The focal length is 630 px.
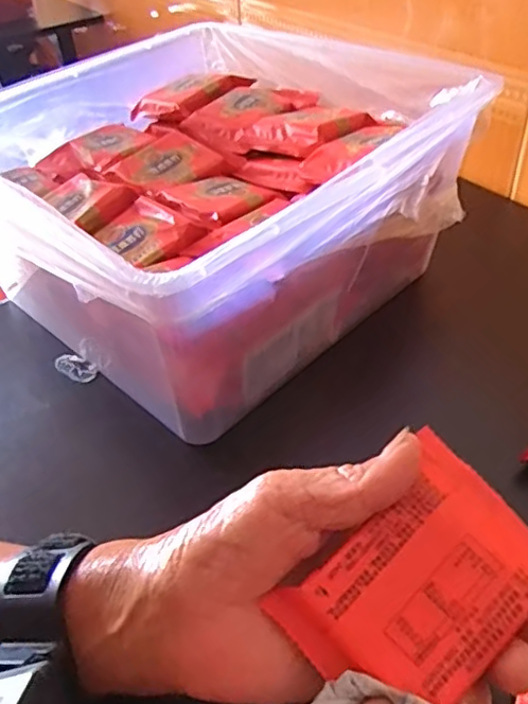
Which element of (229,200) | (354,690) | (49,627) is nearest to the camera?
(354,690)

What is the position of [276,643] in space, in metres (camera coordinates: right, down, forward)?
(0.004, 0.102, 0.228)

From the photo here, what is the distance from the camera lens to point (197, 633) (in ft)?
0.724

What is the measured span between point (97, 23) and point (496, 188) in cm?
99.4

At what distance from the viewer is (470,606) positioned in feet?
0.718

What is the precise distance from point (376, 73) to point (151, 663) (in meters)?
0.406

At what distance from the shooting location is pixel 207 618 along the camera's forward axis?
221 mm

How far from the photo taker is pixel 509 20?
0.502m

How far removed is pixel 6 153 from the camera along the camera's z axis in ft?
1.538

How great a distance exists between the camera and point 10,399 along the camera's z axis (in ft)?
1.357

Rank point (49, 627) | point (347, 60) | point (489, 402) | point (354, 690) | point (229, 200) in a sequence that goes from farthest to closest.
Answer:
point (489, 402), point (347, 60), point (229, 200), point (49, 627), point (354, 690)

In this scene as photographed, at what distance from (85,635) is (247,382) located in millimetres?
169

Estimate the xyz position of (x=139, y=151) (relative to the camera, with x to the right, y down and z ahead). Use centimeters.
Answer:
(-9.3, -15.0, 45.5)

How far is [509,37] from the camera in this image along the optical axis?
507 mm

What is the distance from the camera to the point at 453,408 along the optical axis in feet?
1.967

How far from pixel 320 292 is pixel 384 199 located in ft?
0.213

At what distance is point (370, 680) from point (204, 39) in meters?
0.520

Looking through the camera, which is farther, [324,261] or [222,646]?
[324,261]

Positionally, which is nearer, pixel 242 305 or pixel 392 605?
pixel 392 605

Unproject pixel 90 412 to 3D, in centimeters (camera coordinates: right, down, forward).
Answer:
(-11.2, 3.9, 40.2)

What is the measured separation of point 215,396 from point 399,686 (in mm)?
180

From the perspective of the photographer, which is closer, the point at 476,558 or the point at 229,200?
the point at 476,558

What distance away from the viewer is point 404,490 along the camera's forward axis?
0.233 meters
